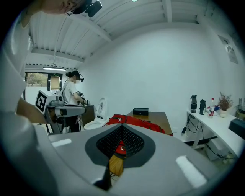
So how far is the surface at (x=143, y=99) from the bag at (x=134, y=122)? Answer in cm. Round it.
66
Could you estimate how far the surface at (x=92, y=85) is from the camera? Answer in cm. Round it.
181
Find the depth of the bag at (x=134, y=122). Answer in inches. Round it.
16
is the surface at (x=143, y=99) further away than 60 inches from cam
No.
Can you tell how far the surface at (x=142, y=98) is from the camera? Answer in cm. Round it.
100
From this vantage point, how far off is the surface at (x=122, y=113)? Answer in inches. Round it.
48
